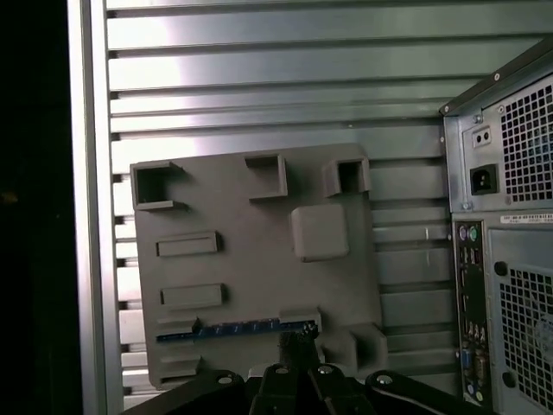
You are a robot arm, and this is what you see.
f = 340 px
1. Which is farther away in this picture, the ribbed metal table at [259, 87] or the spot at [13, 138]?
The spot at [13, 138]
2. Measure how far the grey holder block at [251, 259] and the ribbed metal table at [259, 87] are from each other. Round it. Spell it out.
Sixteen centimetres
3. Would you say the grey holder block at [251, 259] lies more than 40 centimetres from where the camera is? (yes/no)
No
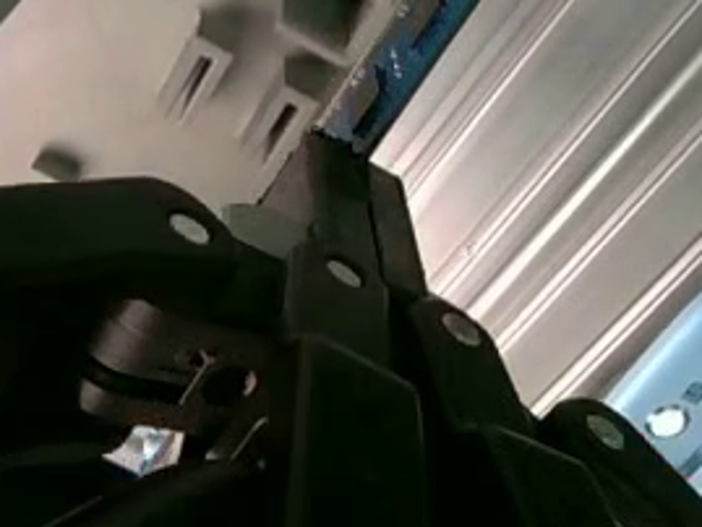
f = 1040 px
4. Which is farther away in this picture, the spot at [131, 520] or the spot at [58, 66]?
The spot at [58, 66]
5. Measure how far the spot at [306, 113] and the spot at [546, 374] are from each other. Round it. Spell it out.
Eighteen centimetres
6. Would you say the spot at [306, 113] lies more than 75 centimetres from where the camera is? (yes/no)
No
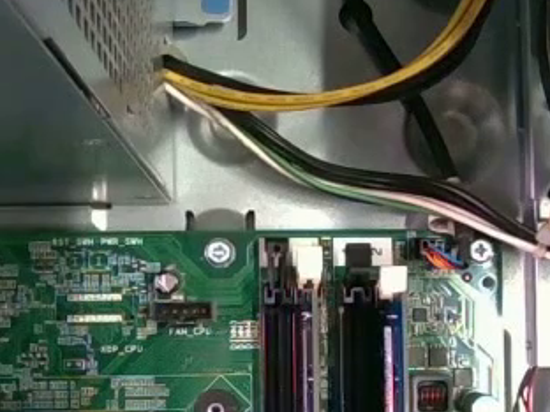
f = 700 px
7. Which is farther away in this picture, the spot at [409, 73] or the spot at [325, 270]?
The spot at [325, 270]
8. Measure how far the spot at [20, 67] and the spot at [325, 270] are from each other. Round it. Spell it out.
Eleven centimetres
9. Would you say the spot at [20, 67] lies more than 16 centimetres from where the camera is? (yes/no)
No
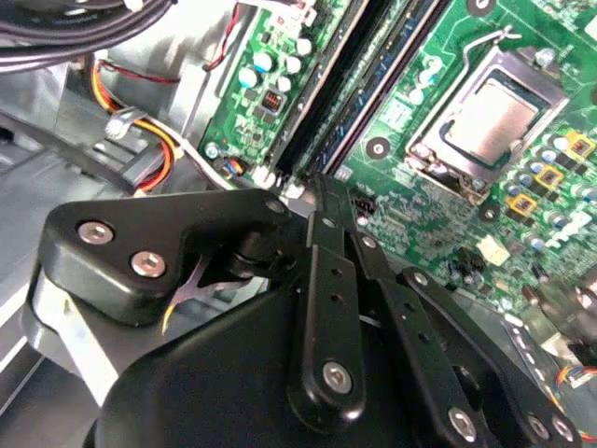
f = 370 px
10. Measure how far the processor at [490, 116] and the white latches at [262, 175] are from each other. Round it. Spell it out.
Eleven centimetres
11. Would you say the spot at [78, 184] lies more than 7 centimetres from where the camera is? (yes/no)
Yes
